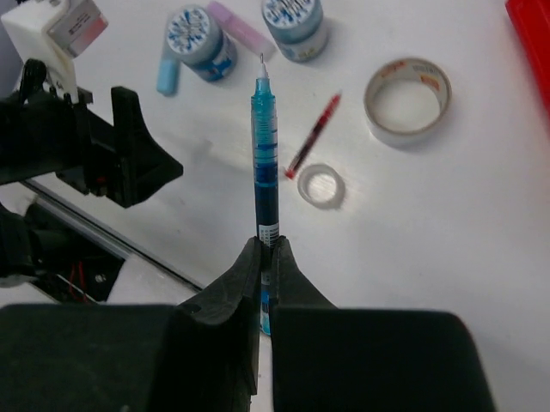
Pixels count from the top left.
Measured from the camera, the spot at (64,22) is 22.3 cm away.
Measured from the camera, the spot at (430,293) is 35.8 cm away.
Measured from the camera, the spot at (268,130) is 12.3 cm away.
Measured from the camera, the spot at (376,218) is 38.1 cm away.
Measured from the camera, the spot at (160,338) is 3.2 cm away.
